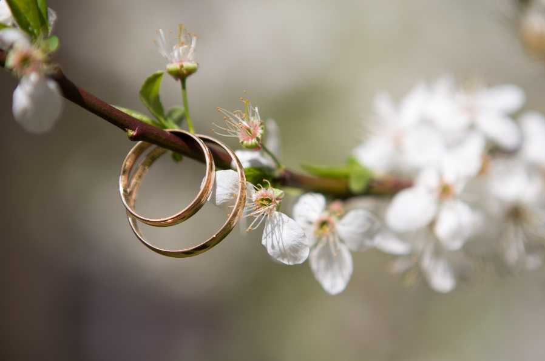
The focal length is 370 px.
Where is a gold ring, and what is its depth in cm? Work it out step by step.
Position in the image: (214, 237)
Opposite edges: (129, 203), (244, 204)
Size in the image = sqrt((244 - 129)**2 + (204 - 203)**2) = 115 px
Real size ~ 1.9 cm
Depth = focal length * real size / size in the image = 370 * 1.9 / 115 = 6.1 cm
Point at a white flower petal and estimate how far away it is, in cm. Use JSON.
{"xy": [36, 103], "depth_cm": 5.4}
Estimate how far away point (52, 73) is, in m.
0.06
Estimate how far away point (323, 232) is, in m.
0.08
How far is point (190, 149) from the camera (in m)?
0.07
